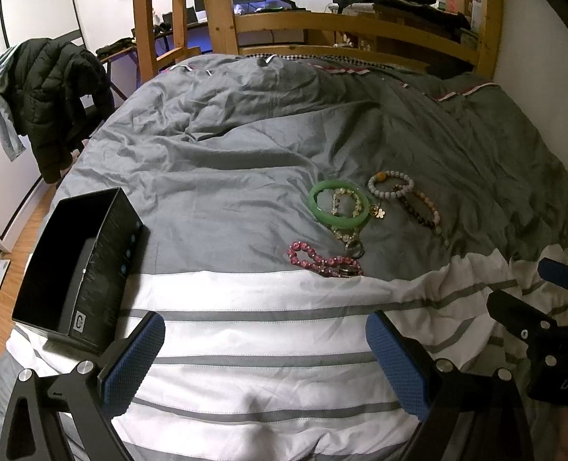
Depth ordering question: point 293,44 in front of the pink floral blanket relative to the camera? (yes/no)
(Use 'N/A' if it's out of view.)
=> N/A
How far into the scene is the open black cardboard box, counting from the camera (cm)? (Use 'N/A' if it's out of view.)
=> approximately 25.5 centimetres
